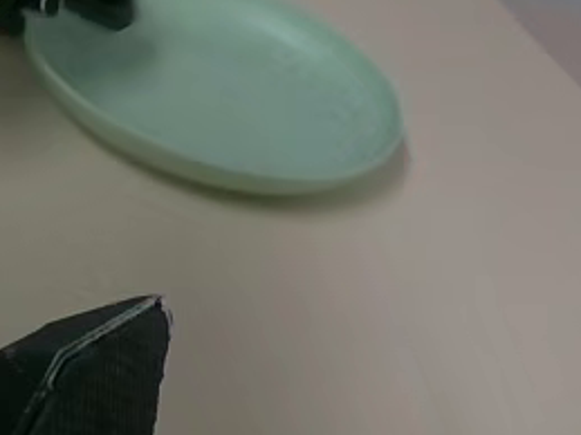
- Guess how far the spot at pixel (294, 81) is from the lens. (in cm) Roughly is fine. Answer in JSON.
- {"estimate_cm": 51}
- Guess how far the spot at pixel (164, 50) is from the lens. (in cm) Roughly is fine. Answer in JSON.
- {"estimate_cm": 49}
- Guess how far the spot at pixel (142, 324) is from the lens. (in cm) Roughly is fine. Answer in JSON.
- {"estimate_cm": 10}
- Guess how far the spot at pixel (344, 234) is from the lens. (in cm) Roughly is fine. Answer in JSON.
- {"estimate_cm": 41}
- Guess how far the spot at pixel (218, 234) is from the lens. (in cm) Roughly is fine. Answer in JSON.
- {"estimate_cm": 38}
